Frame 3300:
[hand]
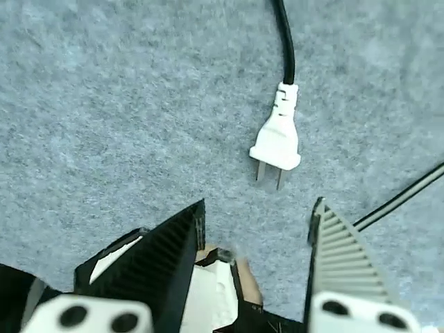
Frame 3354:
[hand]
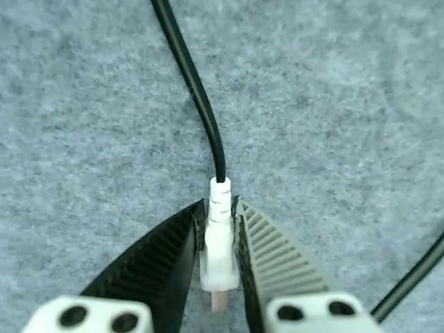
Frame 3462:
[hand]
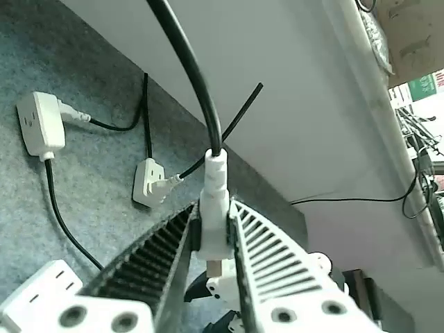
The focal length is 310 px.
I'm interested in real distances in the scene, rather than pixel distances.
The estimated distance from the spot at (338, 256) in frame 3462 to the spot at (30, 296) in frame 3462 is 949 mm.
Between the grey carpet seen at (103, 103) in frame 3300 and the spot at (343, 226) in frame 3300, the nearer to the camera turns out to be the spot at (343, 226) in frame 3300.
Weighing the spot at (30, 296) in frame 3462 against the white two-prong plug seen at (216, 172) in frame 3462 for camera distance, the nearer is the white two-prong plug seen at (216, 172) in frame 3462.
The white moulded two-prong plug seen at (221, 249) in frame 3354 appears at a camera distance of 118 mm.
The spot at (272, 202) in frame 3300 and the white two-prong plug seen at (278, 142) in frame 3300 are 47 mm apart.
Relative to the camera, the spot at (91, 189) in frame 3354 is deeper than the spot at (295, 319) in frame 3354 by 46 mm.
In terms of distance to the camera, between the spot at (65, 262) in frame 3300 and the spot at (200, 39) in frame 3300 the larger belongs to the spot at (65, 262) in frame 3300.
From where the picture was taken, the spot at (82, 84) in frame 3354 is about 103 mm away.
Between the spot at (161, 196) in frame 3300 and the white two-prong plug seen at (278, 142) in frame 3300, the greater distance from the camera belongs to the spot at (161, 196) in frame 3300.
